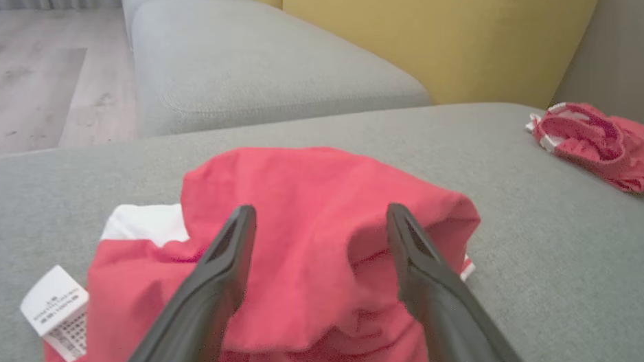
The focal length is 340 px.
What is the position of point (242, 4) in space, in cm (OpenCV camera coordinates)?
(-28.7, -63.4, 120.4)

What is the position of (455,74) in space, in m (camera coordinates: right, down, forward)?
(0.281, -0.224, 0.708)

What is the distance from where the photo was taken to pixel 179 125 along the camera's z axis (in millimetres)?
509

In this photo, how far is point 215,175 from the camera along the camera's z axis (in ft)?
0.552

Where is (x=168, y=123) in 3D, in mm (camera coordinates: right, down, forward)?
(-237, -88, 517)

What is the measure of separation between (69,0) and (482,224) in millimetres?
3661

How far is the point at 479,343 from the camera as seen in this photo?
0.195ft

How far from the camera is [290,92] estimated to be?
57.6 cm

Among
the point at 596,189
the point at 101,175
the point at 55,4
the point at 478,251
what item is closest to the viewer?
the point at 478,251

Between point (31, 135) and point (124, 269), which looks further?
point (31, 135)

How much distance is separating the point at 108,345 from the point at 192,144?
24.6 cm

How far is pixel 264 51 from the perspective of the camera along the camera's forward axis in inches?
26.94

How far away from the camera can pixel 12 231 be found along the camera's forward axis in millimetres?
211

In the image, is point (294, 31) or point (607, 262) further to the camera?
point (294, 31)

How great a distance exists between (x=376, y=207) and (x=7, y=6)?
378.8cm

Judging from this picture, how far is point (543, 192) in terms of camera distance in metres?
0.312

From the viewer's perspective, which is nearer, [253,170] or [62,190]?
[253,170]

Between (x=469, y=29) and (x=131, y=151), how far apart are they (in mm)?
645

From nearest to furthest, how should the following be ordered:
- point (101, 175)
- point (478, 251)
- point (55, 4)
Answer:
1. point (478, 251)
2. point (101, 175)
3. point (55, 4)

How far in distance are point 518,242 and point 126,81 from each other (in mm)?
1651

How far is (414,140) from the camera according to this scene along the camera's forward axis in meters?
0.374

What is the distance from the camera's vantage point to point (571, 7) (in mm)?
648

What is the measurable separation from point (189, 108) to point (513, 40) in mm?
603
